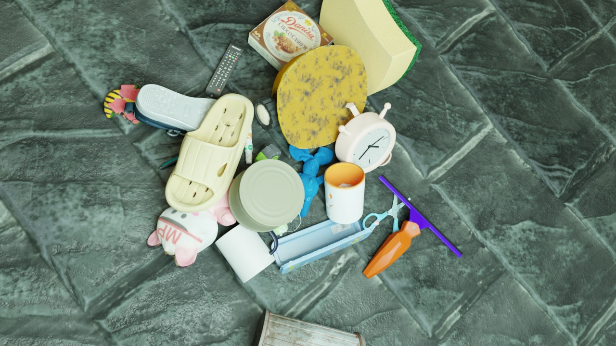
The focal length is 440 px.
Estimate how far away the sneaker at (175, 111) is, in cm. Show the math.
Opposite edges: (125, 104), (201, 122)
Actual size across the line of sight ~ 16.2 cm
Apparent size = sqrt((201 - 125)**2 + (122 - 104)**2) = 78 px
Distance from the camera = focal length * actual size / apparent size = 440 * 16.2 / 78 = 91.4 cm
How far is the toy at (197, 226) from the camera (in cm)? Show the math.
Opposite edges: (164, 253), (228, 190)
Actual size across the line of sight ~ 17.5 cm
Apparent size = sqrt((228 - 164)**2 + (253 - 190)**2) = 90 px
Distance from the camera = focal length * actual size / apparent size = 440 * 17.5 / 90 = 85.6 cm
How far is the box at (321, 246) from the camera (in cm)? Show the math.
Opposite edges: (279, 268), (372, 228)
Actual size across the line of sight ~ 20.9 cm
Apparent size = sqrt((372 - 279)**2 + (268 - 228)**2) = 101 px
Distance from the camera = focal length * actual size / apparent size = 440 * 20.9 / 101 = 91.0 cm
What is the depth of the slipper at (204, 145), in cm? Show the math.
Opposite edges: (233, 93), (187, 212)
Actual size across the line of sight ~ 23.9 cm
Apparent size = sqrt((233 - 187)**2 + (212 - 93)**2) = 128 px
Distance from the camera = focal length * actual size / apparent size = 440 * 23.9 / 128 = 82.2 cm
